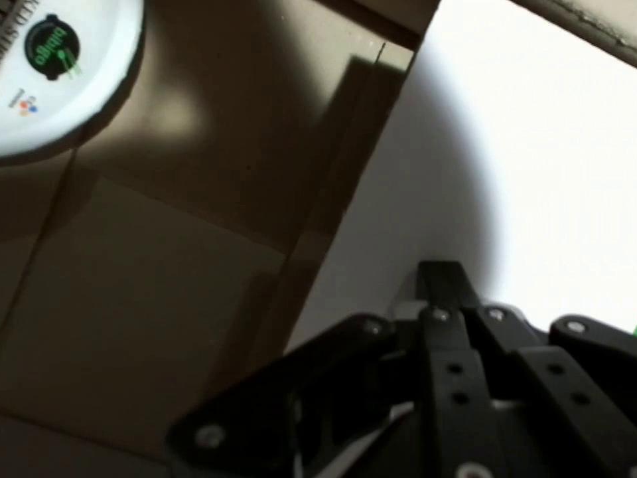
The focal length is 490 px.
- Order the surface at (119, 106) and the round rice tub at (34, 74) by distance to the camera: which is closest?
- the round rice tub at (34, 74)
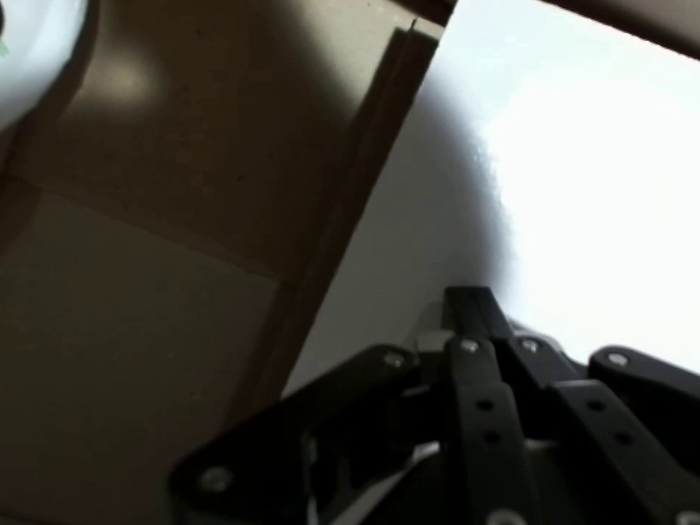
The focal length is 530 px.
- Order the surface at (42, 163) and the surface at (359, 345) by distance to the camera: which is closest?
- the surface at (359, 345)
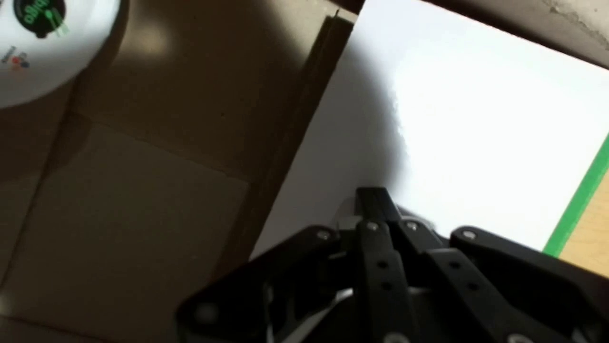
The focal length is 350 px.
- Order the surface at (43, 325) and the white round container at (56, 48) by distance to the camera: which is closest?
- the white round container at (56, 48)
